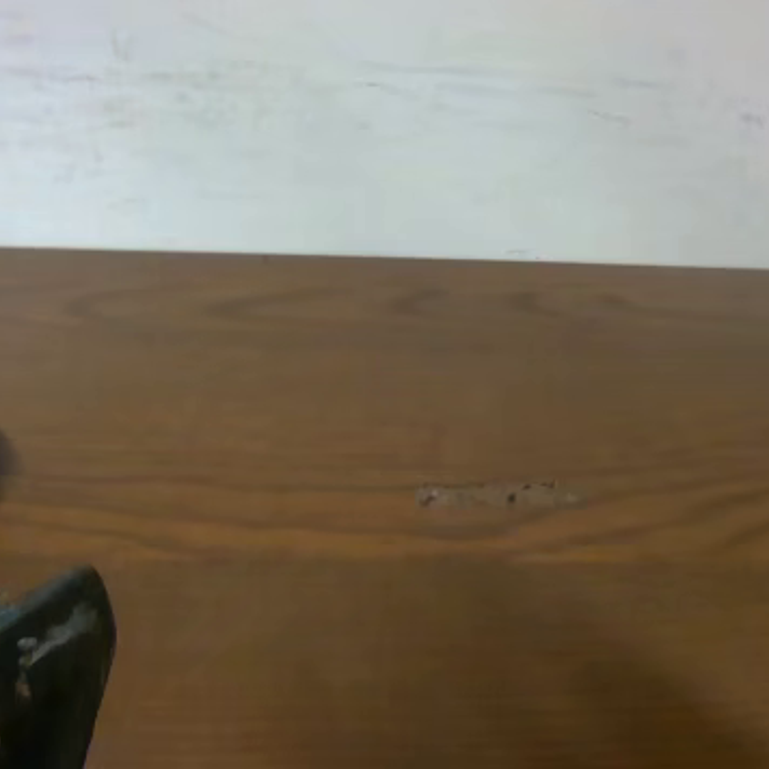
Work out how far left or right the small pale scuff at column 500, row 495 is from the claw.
1.1 in right
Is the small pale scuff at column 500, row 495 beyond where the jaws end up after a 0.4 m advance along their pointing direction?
No
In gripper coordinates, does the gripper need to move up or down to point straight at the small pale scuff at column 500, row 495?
Down
